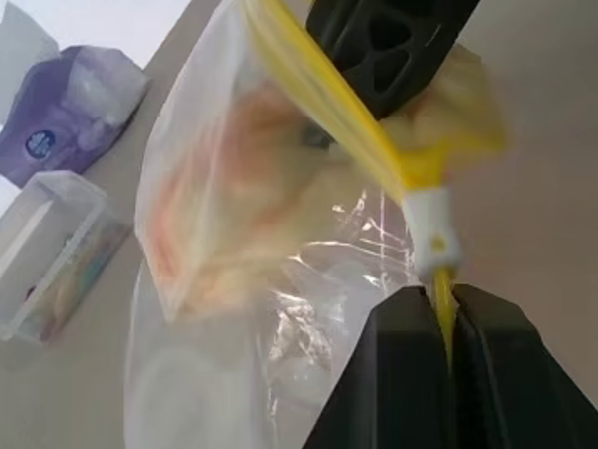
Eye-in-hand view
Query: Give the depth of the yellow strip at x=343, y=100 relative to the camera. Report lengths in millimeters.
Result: 117 millimeters
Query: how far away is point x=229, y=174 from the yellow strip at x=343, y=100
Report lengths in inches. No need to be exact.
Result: 2 inches
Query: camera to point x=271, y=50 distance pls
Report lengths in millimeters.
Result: 134 millimeters
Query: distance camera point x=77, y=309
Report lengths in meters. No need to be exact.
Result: 0.42 meters
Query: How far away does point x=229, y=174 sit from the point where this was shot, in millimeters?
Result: 161 millimeters
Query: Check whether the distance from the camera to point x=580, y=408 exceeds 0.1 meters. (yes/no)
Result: no
